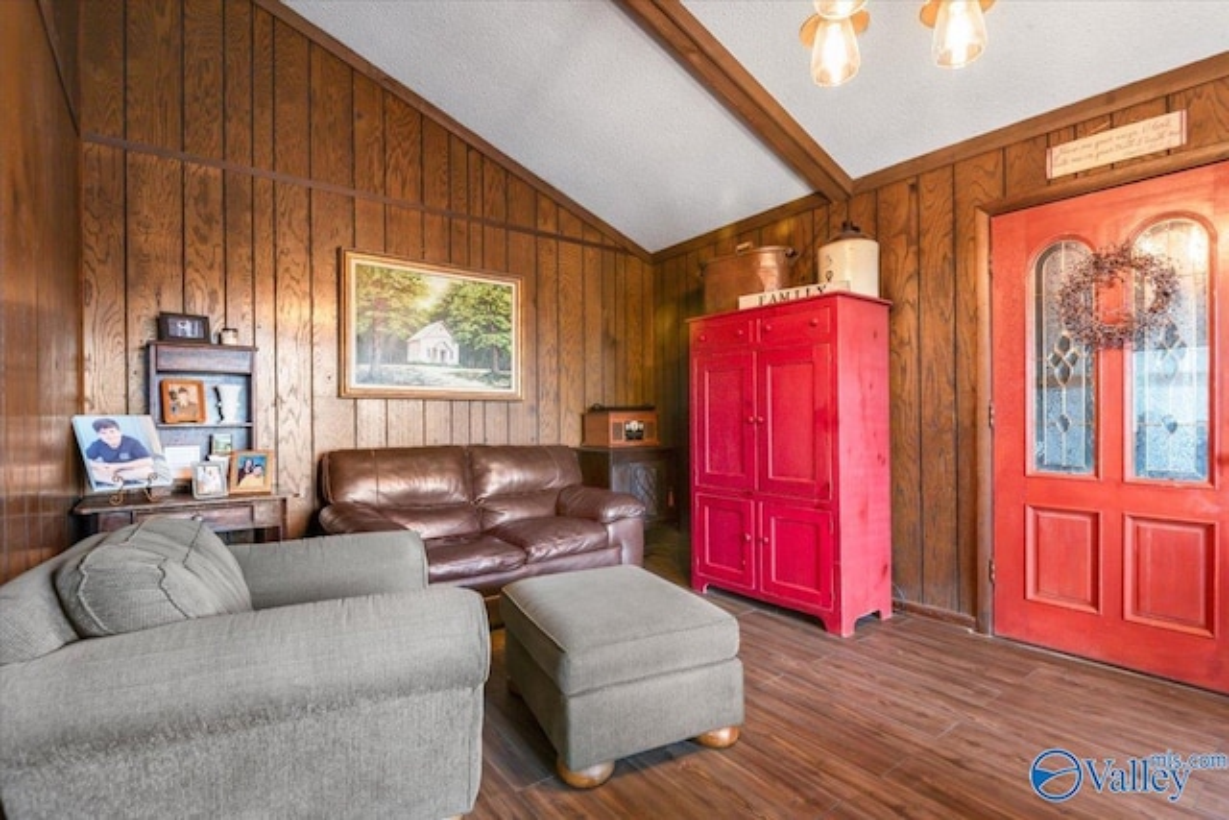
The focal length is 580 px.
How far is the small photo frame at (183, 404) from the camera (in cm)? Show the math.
Edge pixels: (160, 401), (206, 401)
Actual size ≈ 23.7 cm
Apparent size = 206 - 160 = 46 px
Depth = focal length · actual size / apparent size = 580 · 23.7 / 46 = 298.8 cm
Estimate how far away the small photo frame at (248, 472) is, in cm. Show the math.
Edge pixels: (228, 472), (273, 472)
Actual size ≈ 23.1 cm
Apparent size = 273 - 228 = 45 px
Depth = focal length · actual size / apparent size = 580 · 23.1 / 45 = 297.7 cm
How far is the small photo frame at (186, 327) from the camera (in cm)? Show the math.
Edge pixels: (156, 326), (210, 329)
Actual size ≈ 28.0 cm
Apparent size = √((210 - 156)² + (329 - 326)²) = 54 px
Depth = focal length · actual size / apparent size = 580 · 28.0 / 54 = 300.7 cm
